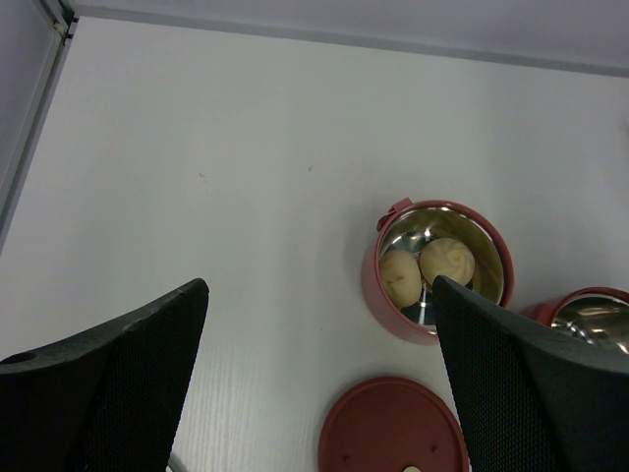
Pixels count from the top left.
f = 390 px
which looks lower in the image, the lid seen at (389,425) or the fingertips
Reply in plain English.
In the image, the lid seen at (389,425) appears lower than the fingertips.

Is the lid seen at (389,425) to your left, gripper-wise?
No.

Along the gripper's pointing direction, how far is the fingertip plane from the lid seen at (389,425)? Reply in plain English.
0.7 inches.

